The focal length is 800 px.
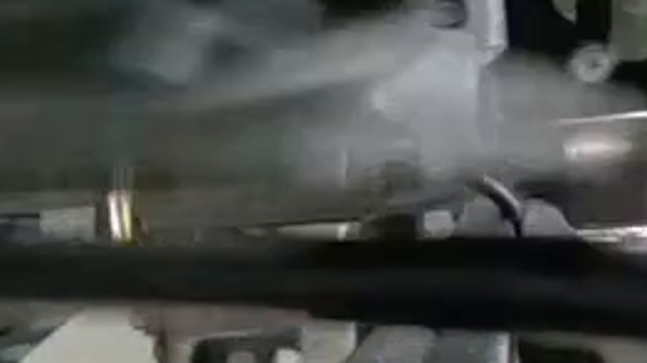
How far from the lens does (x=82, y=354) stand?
3.718 ft

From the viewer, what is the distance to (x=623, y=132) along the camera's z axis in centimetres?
15.6

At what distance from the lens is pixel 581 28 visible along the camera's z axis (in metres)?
0.158

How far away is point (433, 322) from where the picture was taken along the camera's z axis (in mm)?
72

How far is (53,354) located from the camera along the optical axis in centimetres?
113.4
